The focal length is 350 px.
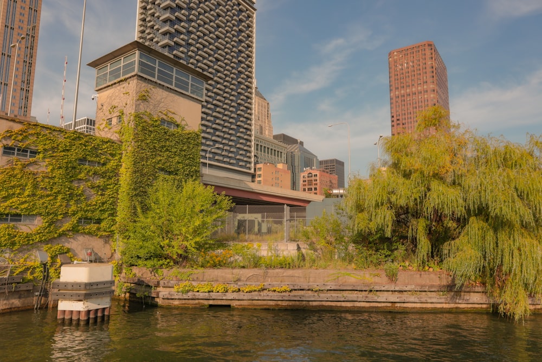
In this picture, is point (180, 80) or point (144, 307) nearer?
point (144, 307)

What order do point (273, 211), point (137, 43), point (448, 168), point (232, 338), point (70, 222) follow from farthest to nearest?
point (273, 211) > point (137, 43) > point (70, 222) > point (448, 168) > point (232, 338)

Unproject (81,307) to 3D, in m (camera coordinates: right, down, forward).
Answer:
(-8.33, 5.57, 15.46)

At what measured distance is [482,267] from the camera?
16.5 metres

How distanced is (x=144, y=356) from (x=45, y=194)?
519 inches

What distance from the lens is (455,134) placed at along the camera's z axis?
18.9 meters

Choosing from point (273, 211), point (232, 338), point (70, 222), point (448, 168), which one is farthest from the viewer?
point (273, 211)

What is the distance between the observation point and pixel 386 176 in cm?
1911

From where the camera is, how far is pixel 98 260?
2231cm

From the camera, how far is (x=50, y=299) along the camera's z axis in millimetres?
18938

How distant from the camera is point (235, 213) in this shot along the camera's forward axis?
97.5ft

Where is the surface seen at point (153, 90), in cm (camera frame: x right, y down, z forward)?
(-877, -672, 2628)

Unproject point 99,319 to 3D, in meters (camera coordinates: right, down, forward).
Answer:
(-7.77, 6.28, 15.98)

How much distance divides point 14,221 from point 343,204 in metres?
18.0

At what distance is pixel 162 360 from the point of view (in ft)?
36.5

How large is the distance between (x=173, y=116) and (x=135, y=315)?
1554cm

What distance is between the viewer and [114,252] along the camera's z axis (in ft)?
76.2

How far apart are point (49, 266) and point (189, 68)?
718 inches

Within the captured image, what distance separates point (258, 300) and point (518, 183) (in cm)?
1376

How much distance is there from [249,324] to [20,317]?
10.8 meters

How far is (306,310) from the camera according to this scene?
18.5 metres

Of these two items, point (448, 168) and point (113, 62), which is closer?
point (448, 168)

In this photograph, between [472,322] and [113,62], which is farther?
[113,62]
